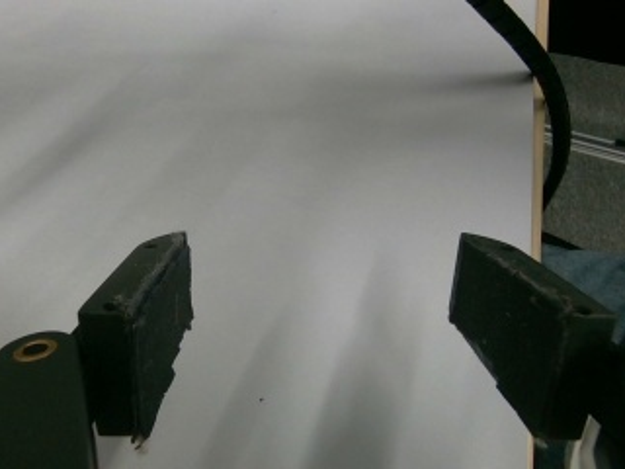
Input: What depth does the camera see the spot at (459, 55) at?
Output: about 10.3 in
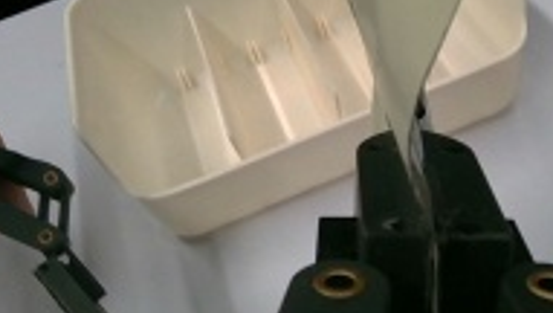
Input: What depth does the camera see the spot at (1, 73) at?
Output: about 20.3 in
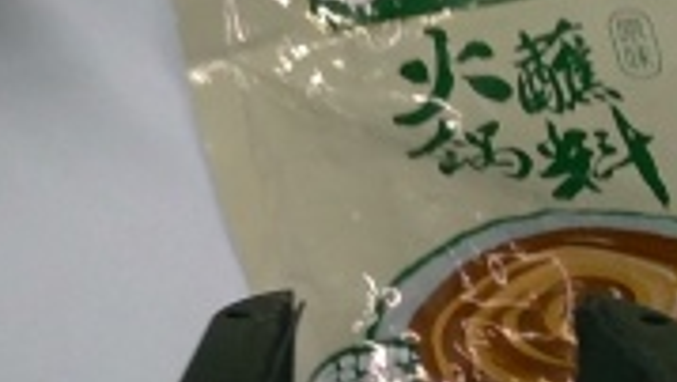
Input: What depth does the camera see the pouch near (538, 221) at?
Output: about 5.5 in
